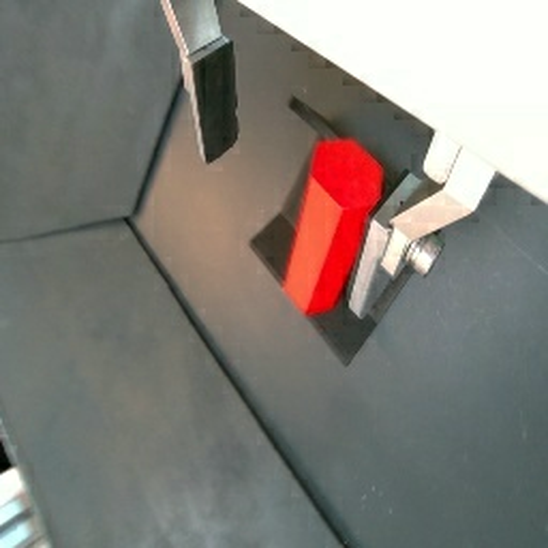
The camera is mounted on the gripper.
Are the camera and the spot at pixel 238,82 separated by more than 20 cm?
yep
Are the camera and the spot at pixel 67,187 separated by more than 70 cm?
nope
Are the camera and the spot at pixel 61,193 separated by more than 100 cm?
nope
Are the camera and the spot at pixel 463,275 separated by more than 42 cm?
nope
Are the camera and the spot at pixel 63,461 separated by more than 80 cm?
nope
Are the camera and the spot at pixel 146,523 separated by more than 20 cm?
yep
